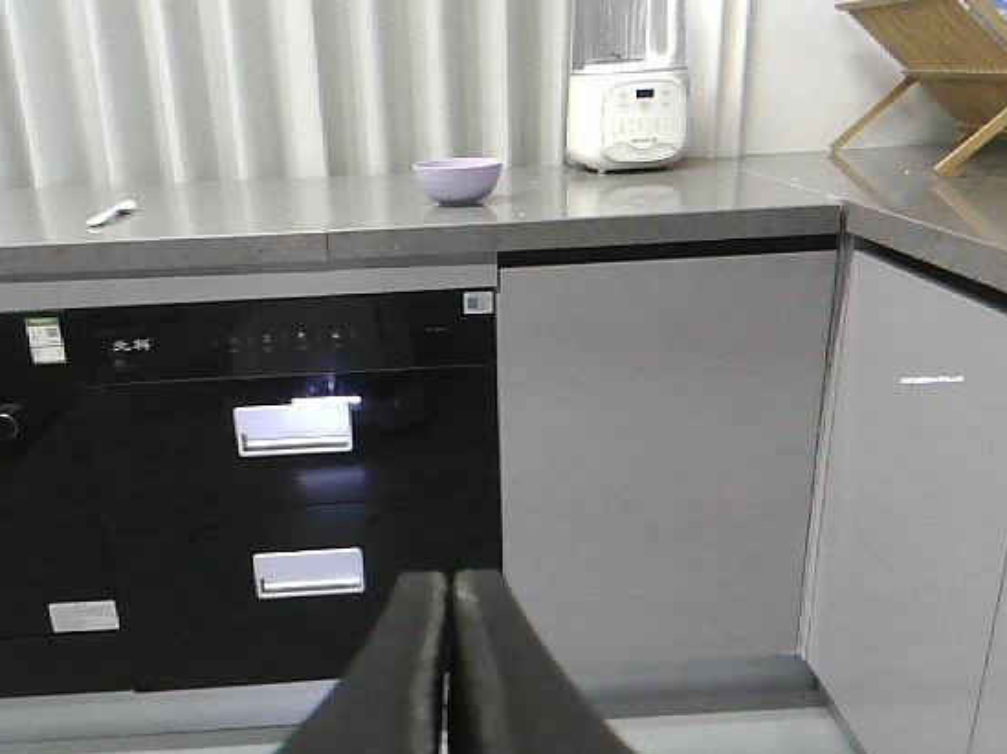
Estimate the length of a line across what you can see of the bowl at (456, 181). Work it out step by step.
Real span ≈ 11.4 cm
Edge pixels: (417, 181), (496, 181)
Apparent span = 496 - 417 = 79 px
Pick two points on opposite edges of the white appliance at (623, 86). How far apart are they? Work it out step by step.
Real span ≈ 20.3 cm
Edge pixels: (569, 86), (686, 86)
Apparent span = 686 - 569 = 117 px
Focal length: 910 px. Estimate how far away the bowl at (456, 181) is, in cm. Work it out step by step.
Distance = focal length * real span / apparent span = 910 * 11.4 / 79 = 131.3 cm
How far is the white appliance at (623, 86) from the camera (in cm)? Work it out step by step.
Distance = focal length * real span / apparent span = 910 * 20.3 / 117 = 157.9 cm
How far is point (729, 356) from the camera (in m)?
1.278
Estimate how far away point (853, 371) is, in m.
1.222
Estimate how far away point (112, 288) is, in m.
1.215
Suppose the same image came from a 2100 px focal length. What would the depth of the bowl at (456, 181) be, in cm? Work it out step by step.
Distance = focal length * real span / apparent span = 2100 * 11.4 / 79 = 303.0 cm
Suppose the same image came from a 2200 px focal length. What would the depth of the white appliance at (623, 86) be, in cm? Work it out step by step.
Distance = focal length * real span / apparent span = 2200 * 20.3 / 117 = 381.7 cm
